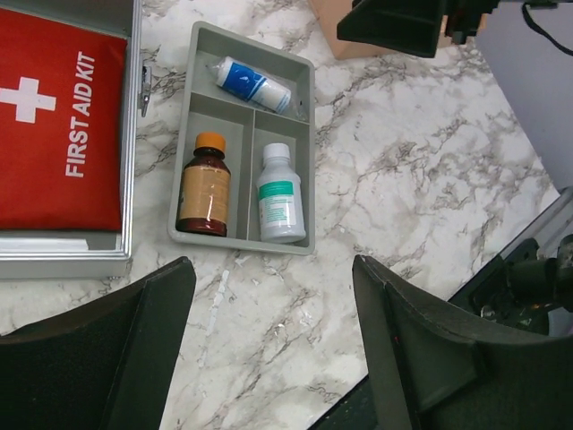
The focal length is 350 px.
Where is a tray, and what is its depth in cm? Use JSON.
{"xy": [249, 127], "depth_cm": 37.2}
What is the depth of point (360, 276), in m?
0.142
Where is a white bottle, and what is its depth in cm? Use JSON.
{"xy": [279, 183], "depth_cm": 34.4}
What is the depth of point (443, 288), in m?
0.466
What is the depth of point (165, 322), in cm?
11.5
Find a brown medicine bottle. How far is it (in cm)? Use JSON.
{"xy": [203, 208], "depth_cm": 30.3}
